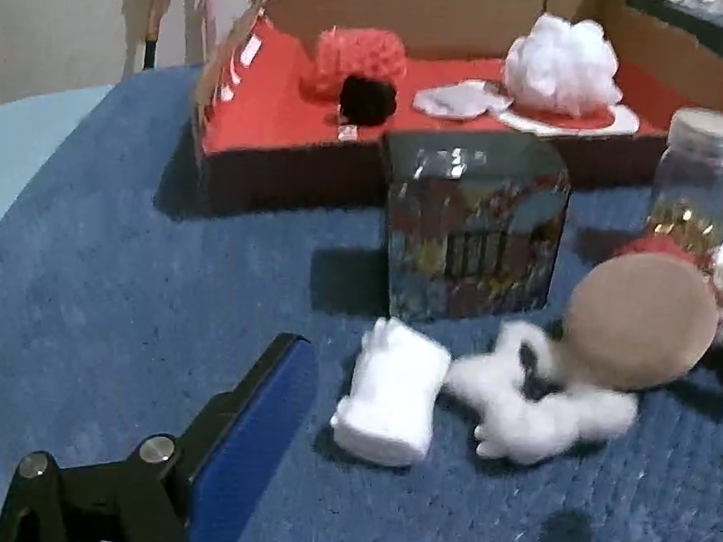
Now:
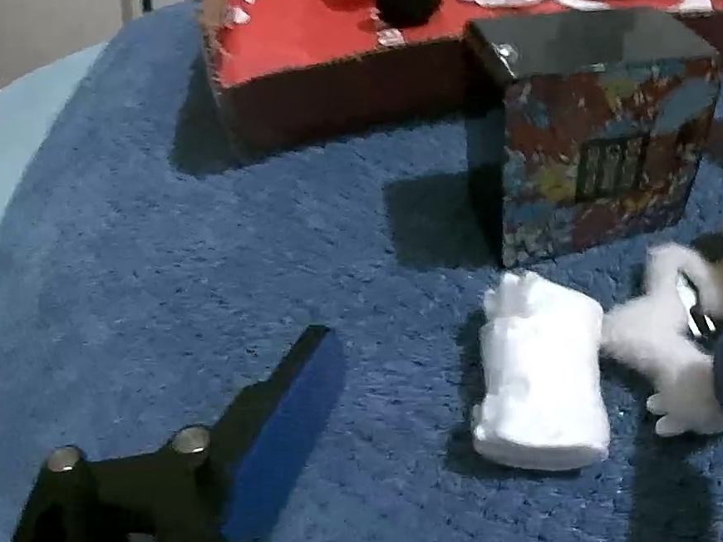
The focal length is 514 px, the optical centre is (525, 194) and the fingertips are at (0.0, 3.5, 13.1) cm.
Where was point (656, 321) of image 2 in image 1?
[491, 372]
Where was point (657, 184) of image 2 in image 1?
[517, 272]
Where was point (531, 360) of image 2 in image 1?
[381, 380]
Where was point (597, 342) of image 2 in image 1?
[440, 380]
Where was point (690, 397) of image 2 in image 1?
[507, 432]
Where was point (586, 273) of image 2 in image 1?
[453, 334]
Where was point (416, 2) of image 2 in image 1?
[372, 106]
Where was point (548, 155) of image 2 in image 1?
[422, 238]
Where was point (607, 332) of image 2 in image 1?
[450, 375]
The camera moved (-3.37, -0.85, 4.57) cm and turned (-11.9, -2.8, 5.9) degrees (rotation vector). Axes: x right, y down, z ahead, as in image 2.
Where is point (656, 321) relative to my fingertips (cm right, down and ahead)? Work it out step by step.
Match in image 1: (491, 372)
Lens distortion: small
Corrected for the turn = (491, 372) rotated by (11.9, 2.8, -5.9) degrees = (529, 260)
Disparity in x = 529 - 656 = -127 px
Pixels from centre = 529 - 525 = 4 px
Depth = (focal length * move right - pixels from centre * move ahead) / disparity = (514 * (-3.37) - 4 * 4.57) / (-127) = (-1732.18 - 18.28) / (-127) = -1750.46 / (-127) = 13.8 cm
Right of the camera: about 3.7 cm
Down from the camera: about 3.6 cm
From the fingertips = (right, down, depth) - fingertips = (3.7, 3.6, 13.8) - (0.0, 3.5, 13.1) = (3.7, 0.1, 0.7) cm
Is that point where the fingertips would close? maybe
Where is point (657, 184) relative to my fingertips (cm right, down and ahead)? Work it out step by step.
Match in image 1: (517, 272)
Lens distortion: small
Corrected for the turn = (517, 272) rotated by (11.9, 2.8, -5.9) degrees = (545, 164)
Disparity in x = 545 - 657 = -112 px
Pixels from centre = 545 - 525 = 20 px
Depth = (focal length * move right - pixels from centre * move ahead) / disparity = (514 * (-3.37) - 20 * 4.57) / (-112) = (-1732.18 - 91.4) / (-112) = -1823.58 / (-112) = 16.3 cm
Right of the camera = (x - centre x) * depth / focal length = (657 - 525) * 16.3 / 514 = 4.2 cm
Down from the camera = (y - centre y) * depth / focal length = (184 - 194) * 16.3 / 514 = -0.3 cm
From the fingertips = (right, down, depth) - fingertips = (4.2, -0.3, 16.3) - (0.0, 3.5, 13.1) = (4.2, -3.8, 3.2) cm
Is that point where the fingertips would close? no
